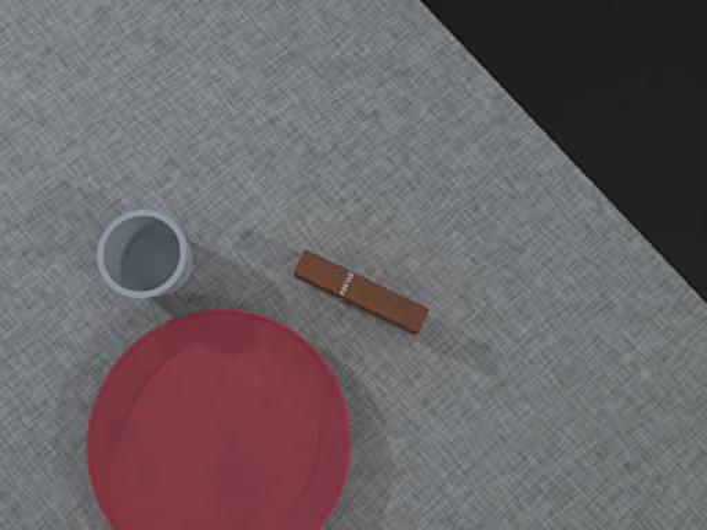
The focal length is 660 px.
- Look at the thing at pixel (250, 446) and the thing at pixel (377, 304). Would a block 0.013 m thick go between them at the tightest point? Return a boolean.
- true
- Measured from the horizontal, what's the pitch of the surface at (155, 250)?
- 0 deg
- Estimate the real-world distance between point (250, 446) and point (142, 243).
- 0.139 m
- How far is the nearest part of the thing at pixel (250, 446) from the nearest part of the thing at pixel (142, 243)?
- 0.015 m
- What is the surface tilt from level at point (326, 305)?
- 0 deg
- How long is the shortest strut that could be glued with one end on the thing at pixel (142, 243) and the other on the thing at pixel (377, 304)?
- 0.060 m
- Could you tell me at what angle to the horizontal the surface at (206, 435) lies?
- 0 deg
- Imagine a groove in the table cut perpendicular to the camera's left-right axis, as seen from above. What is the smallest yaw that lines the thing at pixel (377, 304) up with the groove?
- 65 deg
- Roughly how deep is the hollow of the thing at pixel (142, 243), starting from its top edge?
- 0.029 m
